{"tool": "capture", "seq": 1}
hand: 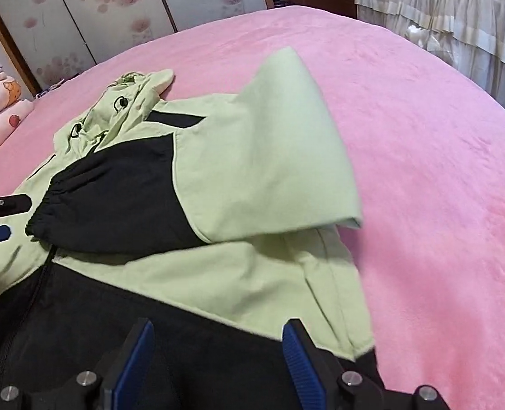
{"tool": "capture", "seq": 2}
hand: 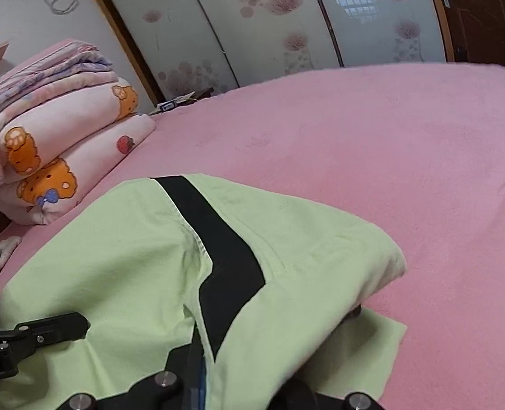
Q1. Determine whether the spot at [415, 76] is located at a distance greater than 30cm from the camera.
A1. Yes

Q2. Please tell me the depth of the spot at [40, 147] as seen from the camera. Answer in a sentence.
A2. The scene depth at the spot at [40, 147] is 61.4cm.

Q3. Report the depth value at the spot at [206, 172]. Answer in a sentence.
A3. The scene depth at the spot at [206, 172] is 53.7cm.

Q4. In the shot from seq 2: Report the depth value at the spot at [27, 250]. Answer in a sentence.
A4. The range from the camera to the spot at [27, 250] is 57.8cm.

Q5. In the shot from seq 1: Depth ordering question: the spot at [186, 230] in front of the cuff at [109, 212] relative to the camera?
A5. Yes

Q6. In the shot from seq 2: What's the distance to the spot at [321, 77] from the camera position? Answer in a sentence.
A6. The z-distance from the camera to the spot at [321, 77] is 91.1cm.

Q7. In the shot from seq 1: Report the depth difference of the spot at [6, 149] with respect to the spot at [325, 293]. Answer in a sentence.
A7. Relative to the spot at [325, 293], the spot at [6, 149] is further back by 57.1cm.

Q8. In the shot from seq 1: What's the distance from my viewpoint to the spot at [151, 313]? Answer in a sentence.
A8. The spot at [151, 313] sits 15.6cm from the camera.

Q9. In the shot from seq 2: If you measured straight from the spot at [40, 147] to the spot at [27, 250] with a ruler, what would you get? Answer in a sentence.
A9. The real-world distance between the spot at [40, 147] and the spot at [27, 250] is approximately 30.5cm.

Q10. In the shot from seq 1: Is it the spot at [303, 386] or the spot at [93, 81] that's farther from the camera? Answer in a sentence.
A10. Of the spot at [303, 386] and the spot at [93, 81], the one with the larger depth is the spot at [93, 81].

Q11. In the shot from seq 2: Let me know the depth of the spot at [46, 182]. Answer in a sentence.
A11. Looking through the camera, the spot at [46, 182] is about 66.0cm away.

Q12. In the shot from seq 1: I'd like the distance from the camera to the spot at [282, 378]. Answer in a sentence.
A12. The spot at [282, 378] sits 12.0cm from the camera.

